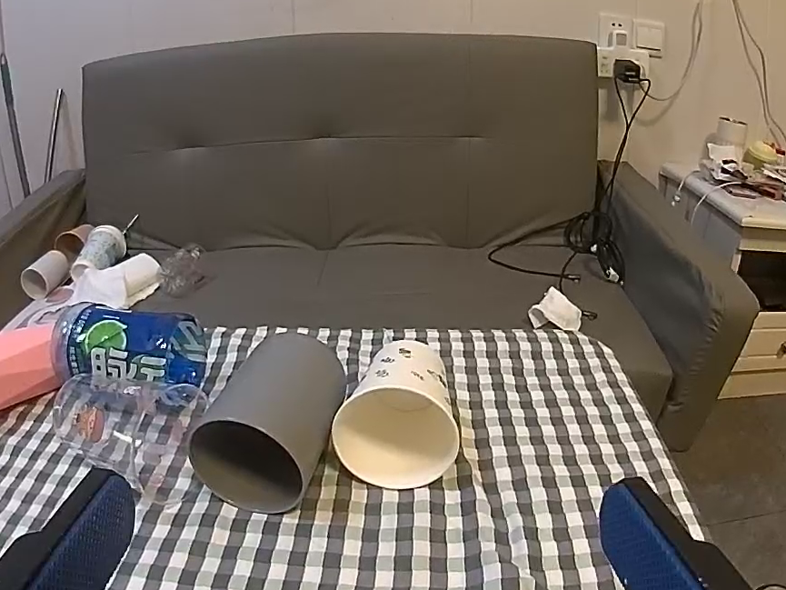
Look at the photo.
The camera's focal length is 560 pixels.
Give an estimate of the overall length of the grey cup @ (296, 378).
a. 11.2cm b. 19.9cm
a. 11.2cm
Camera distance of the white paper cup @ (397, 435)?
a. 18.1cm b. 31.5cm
b. 31.5cm
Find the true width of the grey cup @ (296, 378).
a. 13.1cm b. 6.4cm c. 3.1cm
b. 6.4cm
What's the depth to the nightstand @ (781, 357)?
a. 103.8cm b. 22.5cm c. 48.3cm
a. 103.8cm
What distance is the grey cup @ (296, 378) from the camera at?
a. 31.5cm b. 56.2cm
a. 31.5cm
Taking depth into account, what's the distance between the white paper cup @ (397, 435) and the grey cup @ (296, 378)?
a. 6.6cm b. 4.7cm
a. 6.6cm
